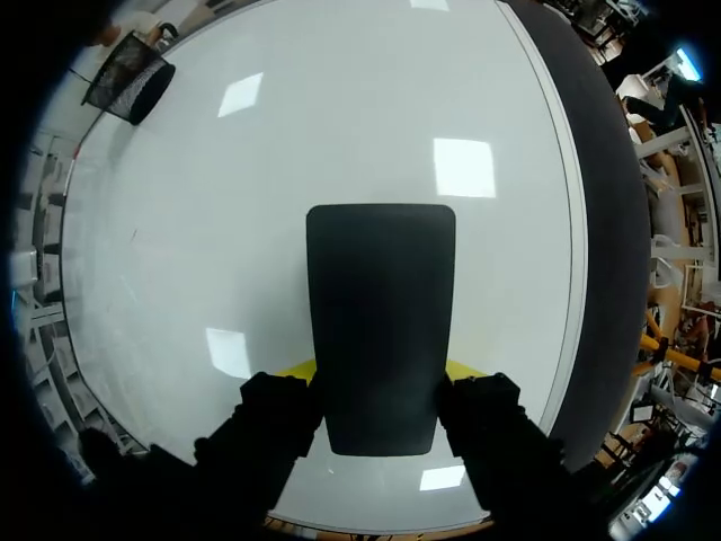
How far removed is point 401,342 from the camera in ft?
0.239

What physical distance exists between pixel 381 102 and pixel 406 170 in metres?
0.046

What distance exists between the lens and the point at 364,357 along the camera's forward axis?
0.240ft

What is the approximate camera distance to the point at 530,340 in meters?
0.114

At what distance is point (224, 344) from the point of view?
0.402 ft

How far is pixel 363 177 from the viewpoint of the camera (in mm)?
112

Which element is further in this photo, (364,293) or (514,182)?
(514,182)

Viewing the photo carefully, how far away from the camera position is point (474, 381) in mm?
74

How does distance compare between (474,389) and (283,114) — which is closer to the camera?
(474,389)

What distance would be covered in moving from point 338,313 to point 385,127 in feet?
0.323

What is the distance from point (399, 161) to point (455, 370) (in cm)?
10.1

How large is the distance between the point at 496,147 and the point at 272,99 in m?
0.139

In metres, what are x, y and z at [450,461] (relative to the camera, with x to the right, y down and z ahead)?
(0.053, 0.135, 0.122)

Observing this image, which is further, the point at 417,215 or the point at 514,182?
the point at 514,182

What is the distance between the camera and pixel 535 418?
11.7 cm

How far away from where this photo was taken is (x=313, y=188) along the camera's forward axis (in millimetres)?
114

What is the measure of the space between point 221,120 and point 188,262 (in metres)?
0.100

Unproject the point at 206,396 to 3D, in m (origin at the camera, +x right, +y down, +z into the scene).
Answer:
(-0.128, 0.095, 0.127)

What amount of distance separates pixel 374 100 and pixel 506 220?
98 millimetres

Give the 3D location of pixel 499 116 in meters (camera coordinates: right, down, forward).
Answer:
(0.075, -0.093, 0.106)

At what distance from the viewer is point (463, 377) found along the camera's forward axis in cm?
8.1
